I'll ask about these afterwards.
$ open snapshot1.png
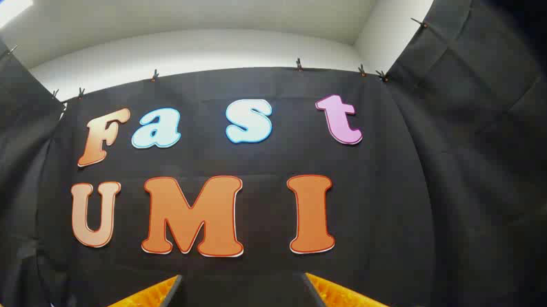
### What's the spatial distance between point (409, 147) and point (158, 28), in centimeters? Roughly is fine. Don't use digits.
Three hundred eleven centimetres.

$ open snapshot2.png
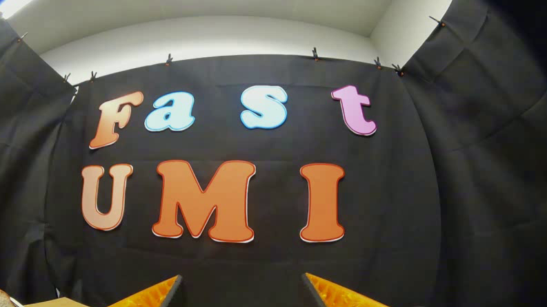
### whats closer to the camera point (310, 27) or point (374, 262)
Point (374, 262).

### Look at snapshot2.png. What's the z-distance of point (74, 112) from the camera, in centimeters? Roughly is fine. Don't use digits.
One hundred one centimetres.

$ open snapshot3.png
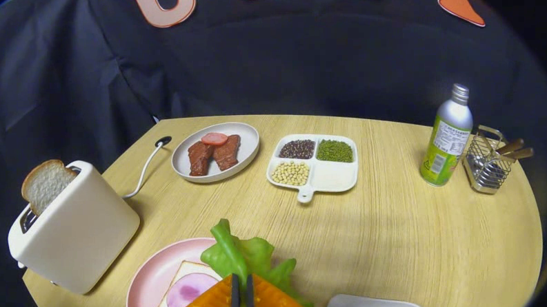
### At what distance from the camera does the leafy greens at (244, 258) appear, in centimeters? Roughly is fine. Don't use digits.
Fifteen centimetres.

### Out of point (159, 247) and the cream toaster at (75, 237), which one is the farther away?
Point (159, 247).

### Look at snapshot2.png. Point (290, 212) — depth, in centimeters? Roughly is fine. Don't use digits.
Seventy-seven centimetres.

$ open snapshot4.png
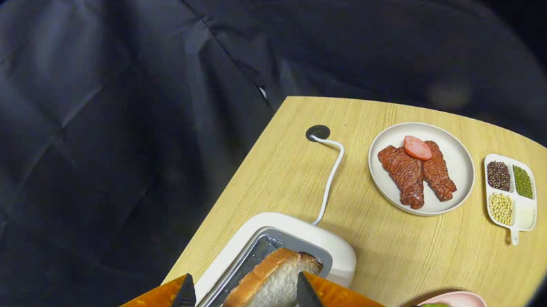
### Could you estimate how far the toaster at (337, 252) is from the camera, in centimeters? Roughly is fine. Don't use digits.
Sixteen centimetres.

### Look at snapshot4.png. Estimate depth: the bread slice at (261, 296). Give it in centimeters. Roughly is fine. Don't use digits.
Twelve centimetres.

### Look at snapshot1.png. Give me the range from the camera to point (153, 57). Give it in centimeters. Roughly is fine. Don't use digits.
Two hundred seven centimetres.

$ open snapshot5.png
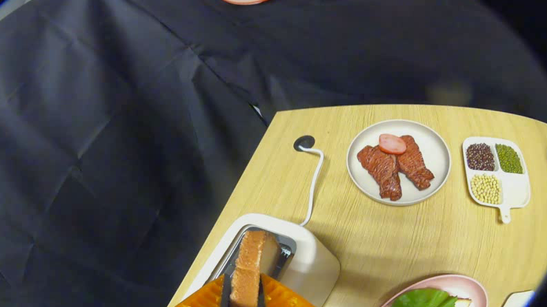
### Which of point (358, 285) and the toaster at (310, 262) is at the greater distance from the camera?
Point (358, 285).

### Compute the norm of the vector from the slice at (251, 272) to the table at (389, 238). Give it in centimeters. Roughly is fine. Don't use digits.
Twenty-nine centimetres.

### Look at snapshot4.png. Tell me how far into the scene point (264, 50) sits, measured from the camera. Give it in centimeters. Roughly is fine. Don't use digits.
Eighty-one centimetres.

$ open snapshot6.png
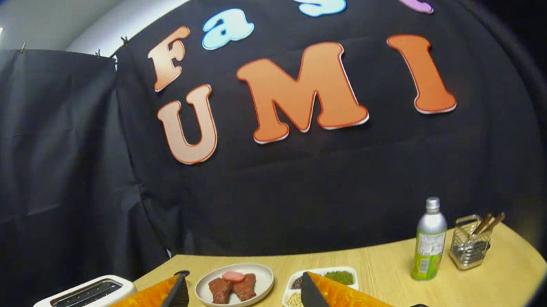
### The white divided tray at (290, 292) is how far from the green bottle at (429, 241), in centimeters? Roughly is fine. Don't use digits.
Thirty-one centimetres.

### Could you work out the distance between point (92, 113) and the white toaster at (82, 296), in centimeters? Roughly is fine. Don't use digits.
One hundred sixteen centimetres.

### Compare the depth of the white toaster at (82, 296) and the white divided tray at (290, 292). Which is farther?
The white divided tray.

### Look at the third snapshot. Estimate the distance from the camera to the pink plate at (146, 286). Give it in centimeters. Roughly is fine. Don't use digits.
Twenty-three centimetres.

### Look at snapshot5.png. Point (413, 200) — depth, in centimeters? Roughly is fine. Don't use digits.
Thirty-two centimetres.

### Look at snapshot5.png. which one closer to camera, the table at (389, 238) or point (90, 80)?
The table at (389, 238).

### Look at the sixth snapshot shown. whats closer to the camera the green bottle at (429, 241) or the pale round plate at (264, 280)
The green bottle.

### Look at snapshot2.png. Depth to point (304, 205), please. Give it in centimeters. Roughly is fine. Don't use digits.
Seventy-nine centimetres.

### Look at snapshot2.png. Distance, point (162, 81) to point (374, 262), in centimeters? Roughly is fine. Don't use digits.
One hundred forty-four centimetres.

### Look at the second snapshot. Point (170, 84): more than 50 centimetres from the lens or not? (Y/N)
Y.

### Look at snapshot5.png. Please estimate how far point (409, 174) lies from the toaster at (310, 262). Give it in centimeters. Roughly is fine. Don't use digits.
Twenty-eight centimetres.

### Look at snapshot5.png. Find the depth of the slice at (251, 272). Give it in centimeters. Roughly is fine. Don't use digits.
Eleven centimetres.

